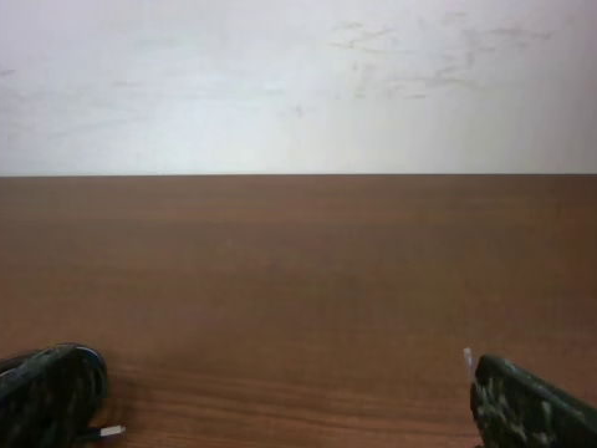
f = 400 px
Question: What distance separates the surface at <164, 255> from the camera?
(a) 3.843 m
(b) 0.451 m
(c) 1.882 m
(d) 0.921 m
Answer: b

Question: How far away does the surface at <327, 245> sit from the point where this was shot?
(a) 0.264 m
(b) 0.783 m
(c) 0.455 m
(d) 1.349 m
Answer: c

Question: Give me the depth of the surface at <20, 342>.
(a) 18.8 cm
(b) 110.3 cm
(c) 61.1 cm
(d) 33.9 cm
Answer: d

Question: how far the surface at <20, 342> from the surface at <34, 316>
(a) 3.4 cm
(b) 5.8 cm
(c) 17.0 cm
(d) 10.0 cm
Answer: a

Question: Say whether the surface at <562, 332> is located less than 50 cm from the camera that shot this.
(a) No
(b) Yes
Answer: b

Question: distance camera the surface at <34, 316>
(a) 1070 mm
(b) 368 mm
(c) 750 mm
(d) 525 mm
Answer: b

